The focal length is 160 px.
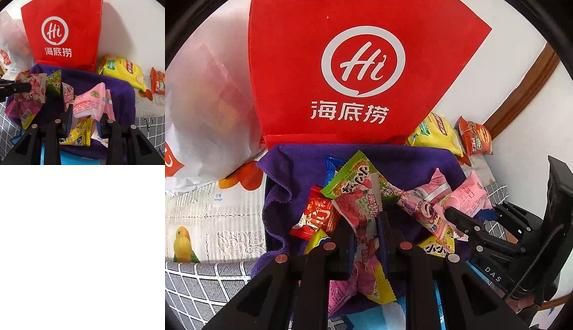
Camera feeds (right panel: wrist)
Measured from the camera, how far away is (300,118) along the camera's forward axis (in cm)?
16.4

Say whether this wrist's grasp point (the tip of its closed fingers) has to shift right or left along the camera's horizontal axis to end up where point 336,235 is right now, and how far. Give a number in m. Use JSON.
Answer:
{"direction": "left", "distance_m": 0.017}

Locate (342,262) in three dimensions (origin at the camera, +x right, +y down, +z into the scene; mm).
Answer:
(-12, 43, 69)

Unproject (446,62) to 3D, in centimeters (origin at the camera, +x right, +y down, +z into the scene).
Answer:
(9.0, -12.7, 12.2)

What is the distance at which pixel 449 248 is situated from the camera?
0.538ft

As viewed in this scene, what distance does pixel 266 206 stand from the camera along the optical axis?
13.5 cm

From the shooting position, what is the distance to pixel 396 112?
0.189 meters

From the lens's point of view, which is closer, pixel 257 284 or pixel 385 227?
pixel 257 284

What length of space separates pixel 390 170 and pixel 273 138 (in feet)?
0.604

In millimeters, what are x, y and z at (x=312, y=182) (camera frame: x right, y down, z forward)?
(-73, 8, 206)

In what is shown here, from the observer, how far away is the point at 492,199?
0.317 metres

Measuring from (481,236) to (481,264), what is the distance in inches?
1.22

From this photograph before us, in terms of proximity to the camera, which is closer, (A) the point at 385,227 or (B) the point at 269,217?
(A) the point at 385,227

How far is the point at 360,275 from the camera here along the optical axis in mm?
114

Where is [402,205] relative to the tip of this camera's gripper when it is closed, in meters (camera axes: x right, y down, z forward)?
(0.047, 0.003, 0.065)

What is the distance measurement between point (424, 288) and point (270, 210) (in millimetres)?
153

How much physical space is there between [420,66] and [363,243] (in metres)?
0.181

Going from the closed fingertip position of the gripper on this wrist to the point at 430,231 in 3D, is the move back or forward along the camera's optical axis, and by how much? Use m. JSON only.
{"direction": "forward", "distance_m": 0.047}

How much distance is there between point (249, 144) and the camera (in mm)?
175

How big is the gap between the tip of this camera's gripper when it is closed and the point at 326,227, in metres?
0.057

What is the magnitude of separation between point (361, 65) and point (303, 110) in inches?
3.12

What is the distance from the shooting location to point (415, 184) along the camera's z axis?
0.257 m

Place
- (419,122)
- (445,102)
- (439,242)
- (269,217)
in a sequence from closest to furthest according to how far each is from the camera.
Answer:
(269,217)
(439,242)
(419,122)
(445,102)

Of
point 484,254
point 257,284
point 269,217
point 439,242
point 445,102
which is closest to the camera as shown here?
point 257,284

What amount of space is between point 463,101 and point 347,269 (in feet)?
1.552

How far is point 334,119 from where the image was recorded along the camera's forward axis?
0.180 metres

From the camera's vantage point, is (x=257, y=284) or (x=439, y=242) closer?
(x=257, y=284)
